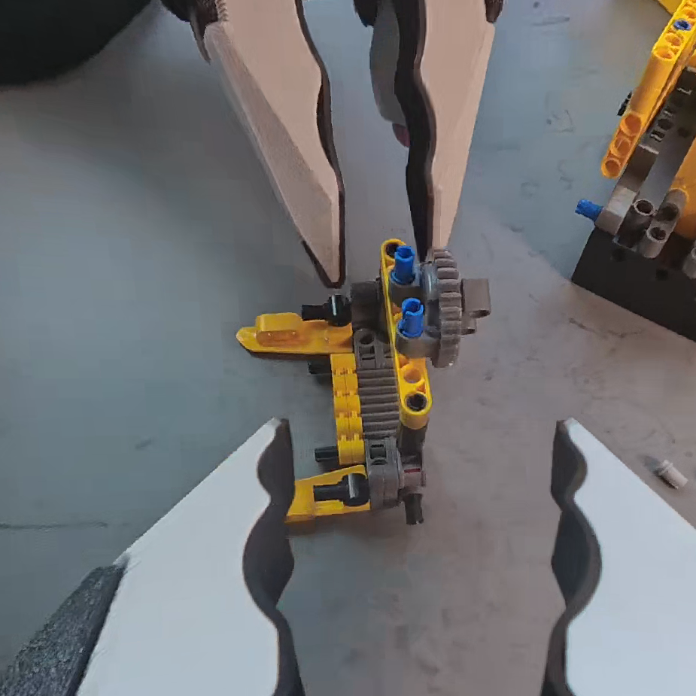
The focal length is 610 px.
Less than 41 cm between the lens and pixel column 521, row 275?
Yes.
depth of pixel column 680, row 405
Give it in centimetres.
20.4
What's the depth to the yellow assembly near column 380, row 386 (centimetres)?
17.2
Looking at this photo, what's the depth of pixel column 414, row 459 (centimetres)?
16.9
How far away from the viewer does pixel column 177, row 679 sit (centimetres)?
7.0
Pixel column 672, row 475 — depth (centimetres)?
18.3
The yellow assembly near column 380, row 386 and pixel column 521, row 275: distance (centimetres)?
9.5
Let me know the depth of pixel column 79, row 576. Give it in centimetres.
17.5
